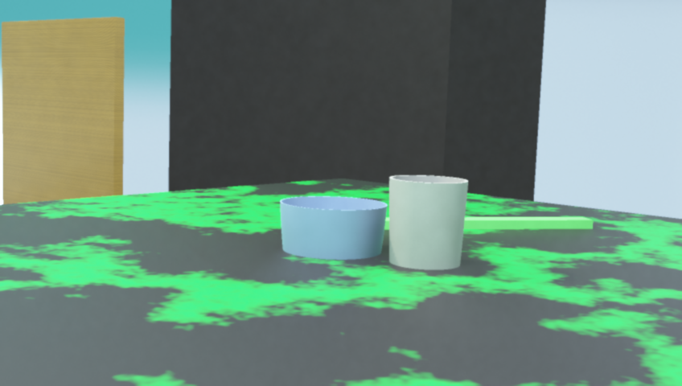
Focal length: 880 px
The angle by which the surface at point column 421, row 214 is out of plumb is 2 deg.
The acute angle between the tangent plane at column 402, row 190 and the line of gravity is 2 deg.
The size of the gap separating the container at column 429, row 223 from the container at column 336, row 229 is 10 mm.
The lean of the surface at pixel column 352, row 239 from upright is 5 deg.
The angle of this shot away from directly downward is 84 deg.
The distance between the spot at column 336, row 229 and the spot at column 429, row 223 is 79 mm.
